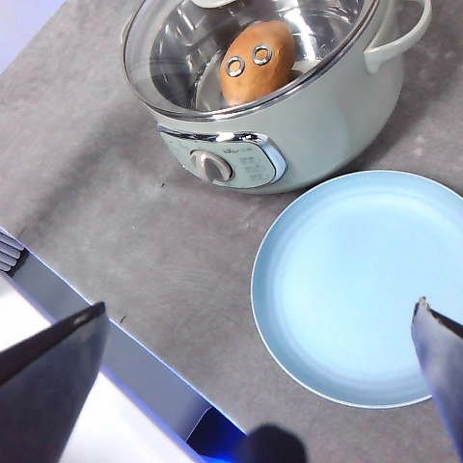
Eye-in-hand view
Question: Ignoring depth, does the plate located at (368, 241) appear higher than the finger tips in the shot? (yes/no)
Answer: Yes

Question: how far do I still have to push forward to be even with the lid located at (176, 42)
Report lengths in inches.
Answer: 14.7

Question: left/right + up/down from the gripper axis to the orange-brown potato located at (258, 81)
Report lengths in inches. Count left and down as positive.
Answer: (+0.1, -2.2)

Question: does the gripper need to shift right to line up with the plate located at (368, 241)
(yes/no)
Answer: Yes

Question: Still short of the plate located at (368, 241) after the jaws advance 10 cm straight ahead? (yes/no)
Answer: Yes

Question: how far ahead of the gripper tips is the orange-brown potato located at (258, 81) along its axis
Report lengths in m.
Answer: 0.303

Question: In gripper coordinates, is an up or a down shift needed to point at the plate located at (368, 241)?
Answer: down

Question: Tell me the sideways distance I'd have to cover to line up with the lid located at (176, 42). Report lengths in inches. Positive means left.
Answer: +3.5

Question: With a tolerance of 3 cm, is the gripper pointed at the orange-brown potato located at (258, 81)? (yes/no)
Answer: No

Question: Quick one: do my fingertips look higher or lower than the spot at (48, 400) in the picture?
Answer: Higher

